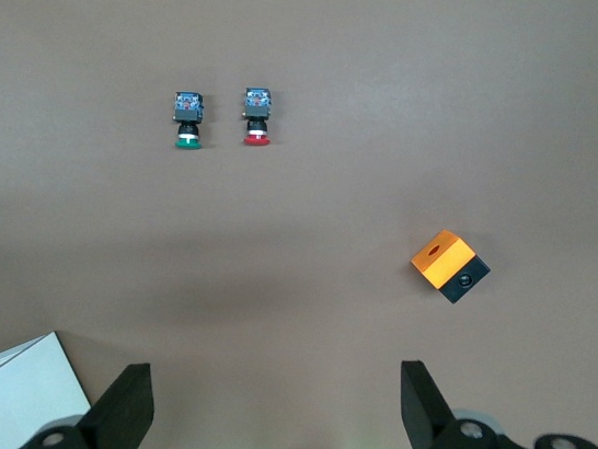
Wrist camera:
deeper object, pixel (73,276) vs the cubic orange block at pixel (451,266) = pixel (73,276)
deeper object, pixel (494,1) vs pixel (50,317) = pixel (50,317)
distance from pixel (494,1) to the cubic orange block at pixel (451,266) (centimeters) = 39
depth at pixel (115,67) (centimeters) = 63
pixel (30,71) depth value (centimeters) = 63
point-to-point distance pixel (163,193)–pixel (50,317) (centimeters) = 28
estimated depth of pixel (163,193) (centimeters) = 66
